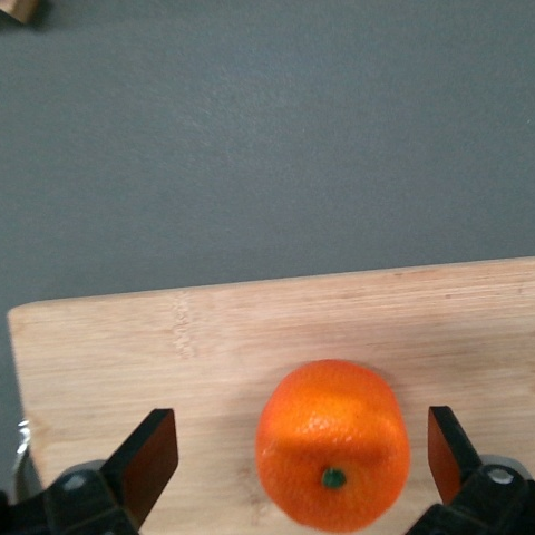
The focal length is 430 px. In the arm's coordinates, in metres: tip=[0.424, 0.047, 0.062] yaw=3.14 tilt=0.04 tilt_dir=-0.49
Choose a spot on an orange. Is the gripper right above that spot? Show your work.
Orange: at (331, 435)
Going straight down, the gripper lands at: (305, 429)
Gap right in the image ≈ 0.010 m
Gap up in the image ≈ -0.002 m
Image right, in the arm's axes = (cos(yaw), sin(yaw)) = (cos(3.14), sin(3.14)) = (-1.000, 0.002)
Image up, in the arm's axes = (-sin(yaw), cos(yaw)) = (-0.002, -1.000)
Move = gap right × image right + gap up × image up = 0.010 × (-1.000, 0.002) + (-0.002) × (-0.002, -1.000) = (-0.010, 0.002) m
New position = tip + move = (0.424, 0.047) + (-0.010, 0.002) = (0.414, 0.049) m
Distance to move = √((-0.010)² + 0.002²) = 0.010 m
Lined up (within 0.02 m)? 0.010 < 0.02, so yes
